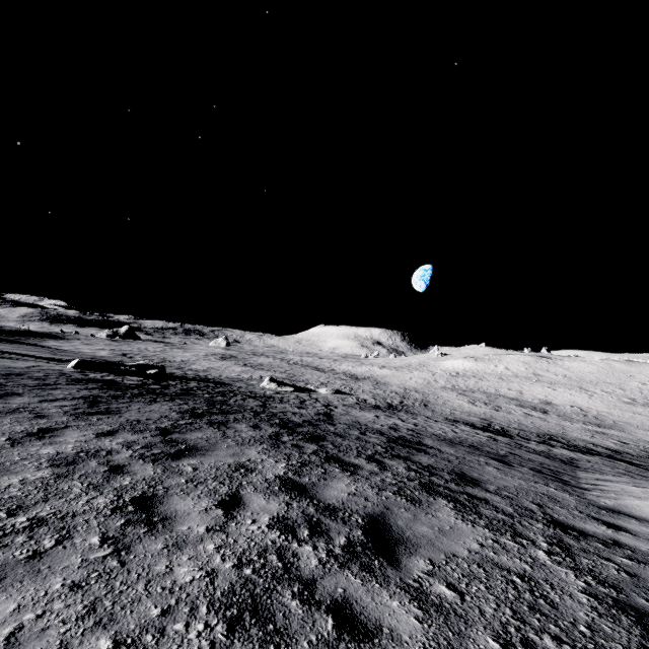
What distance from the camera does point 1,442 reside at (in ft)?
17.5

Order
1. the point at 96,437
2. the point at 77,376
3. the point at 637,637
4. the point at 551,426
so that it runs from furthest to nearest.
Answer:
the point at 551,426
the point at 77,376
the point at 96,437
the point at 637,637

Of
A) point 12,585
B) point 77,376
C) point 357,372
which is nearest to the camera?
point 12,585

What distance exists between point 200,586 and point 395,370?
73742mm

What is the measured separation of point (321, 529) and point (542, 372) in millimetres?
71718

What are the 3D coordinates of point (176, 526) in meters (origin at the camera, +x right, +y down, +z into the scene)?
(-1.58, 2.17, 3.48)

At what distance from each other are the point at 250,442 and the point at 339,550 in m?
4.84

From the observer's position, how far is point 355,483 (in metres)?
5.59

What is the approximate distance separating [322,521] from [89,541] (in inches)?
94.9

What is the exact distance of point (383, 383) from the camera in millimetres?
53625

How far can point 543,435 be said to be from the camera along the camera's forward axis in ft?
81.6

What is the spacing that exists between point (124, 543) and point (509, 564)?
3912 millimetres

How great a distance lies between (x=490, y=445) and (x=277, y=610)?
49.6 feet

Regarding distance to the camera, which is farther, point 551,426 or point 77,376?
point 551,426

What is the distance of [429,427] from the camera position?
1889 cm

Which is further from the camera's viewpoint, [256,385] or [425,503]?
[256,385]

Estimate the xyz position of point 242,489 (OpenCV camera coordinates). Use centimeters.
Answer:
(-120, 242, 477)

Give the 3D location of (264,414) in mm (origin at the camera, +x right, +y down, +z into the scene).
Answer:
(-2426, 3608, 13047)

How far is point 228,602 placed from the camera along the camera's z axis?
8.09 feet

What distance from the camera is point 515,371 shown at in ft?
209

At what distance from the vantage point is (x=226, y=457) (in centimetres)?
627

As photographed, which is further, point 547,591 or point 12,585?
point 547,591

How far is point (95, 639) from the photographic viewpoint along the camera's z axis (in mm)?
2018
